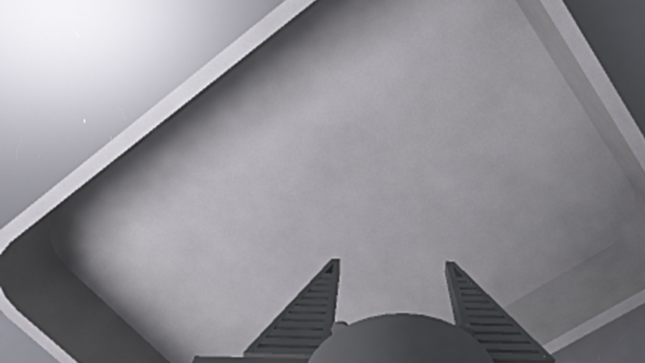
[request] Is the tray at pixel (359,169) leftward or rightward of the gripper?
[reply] left
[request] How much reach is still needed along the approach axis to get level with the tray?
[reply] 2.5 in
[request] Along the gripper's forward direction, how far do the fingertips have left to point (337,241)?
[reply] 2.4 in
